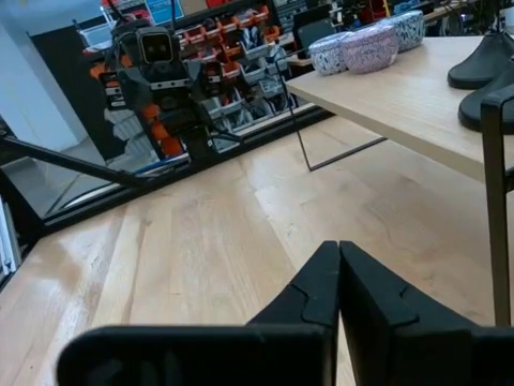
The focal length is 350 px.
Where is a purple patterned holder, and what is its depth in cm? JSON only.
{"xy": [367, 47], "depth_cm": 38.0}
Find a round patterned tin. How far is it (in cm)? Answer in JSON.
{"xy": [324, 48], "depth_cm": 43.1}
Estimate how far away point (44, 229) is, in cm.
68.8
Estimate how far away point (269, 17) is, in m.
2.36
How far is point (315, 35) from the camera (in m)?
2.34
